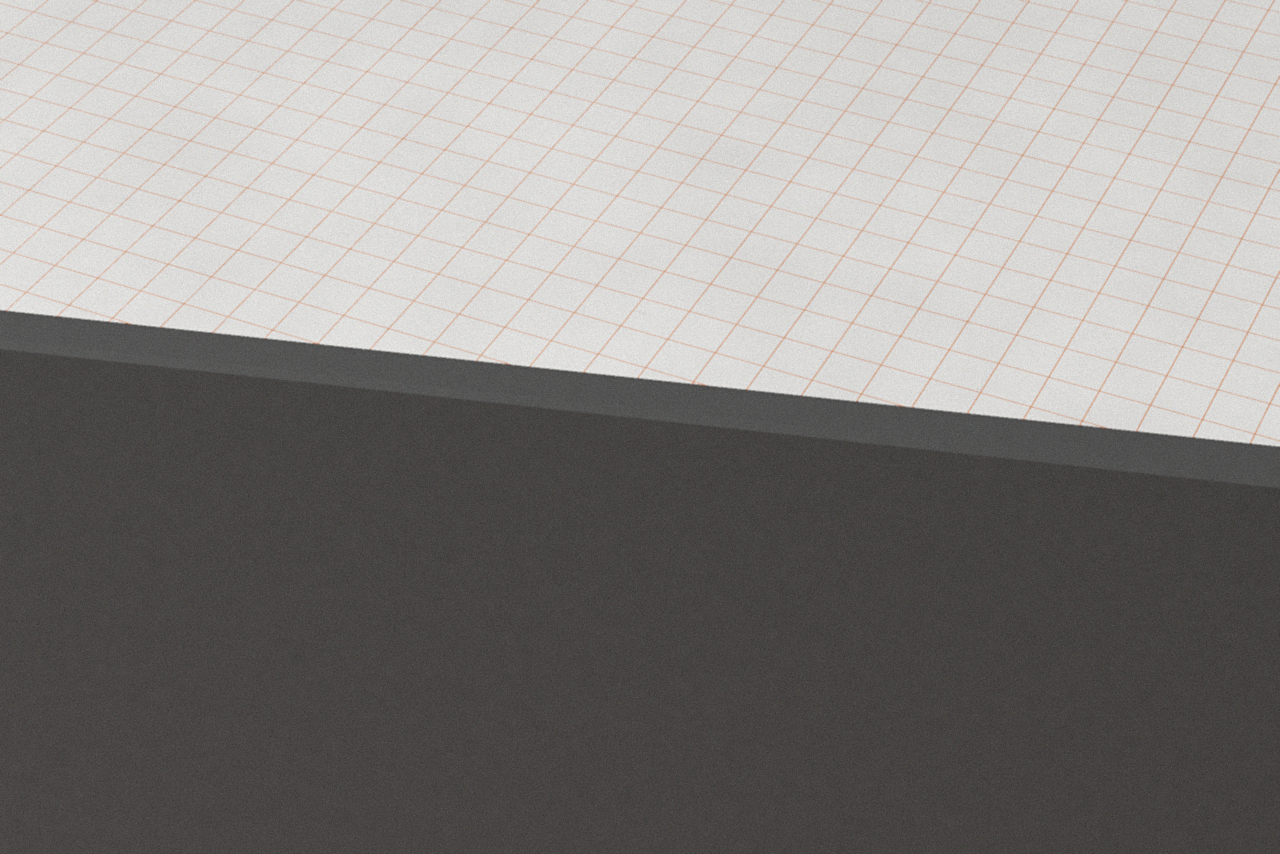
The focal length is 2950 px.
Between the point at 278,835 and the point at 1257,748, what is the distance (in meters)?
0.164

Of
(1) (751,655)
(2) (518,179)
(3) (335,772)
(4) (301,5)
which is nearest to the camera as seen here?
(1) (751,655)

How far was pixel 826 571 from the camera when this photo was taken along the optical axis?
0.427m

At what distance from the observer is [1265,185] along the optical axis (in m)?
0.852

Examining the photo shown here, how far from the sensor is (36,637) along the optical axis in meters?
0.469

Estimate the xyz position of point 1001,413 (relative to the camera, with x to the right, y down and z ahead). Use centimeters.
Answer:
(9.4, -0.4, 76.9)

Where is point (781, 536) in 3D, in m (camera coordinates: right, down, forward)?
(0.020, 0.016, 0.423)

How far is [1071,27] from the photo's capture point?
3.021 ft

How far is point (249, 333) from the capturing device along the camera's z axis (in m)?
0.796

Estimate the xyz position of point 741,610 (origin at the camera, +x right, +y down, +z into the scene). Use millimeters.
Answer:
(15, 27, 436)

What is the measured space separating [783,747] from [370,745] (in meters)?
0.068

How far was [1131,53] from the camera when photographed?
909 millimetres

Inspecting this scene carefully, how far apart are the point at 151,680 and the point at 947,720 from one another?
0.417 feet

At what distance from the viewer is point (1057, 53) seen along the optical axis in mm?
909

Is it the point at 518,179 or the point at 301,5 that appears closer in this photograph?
the point at 518,179

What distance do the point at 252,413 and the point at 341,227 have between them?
0.416 meters

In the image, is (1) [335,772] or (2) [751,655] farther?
(1) [335,772]

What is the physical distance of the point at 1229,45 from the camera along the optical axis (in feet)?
2.994

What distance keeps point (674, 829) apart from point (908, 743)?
0.153 ft

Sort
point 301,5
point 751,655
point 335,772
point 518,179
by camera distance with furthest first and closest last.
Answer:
point 301,5 → point 518,179 → point 335,772 → point 751,655

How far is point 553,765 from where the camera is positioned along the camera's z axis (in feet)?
1.541

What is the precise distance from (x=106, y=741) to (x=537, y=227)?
37.0cm
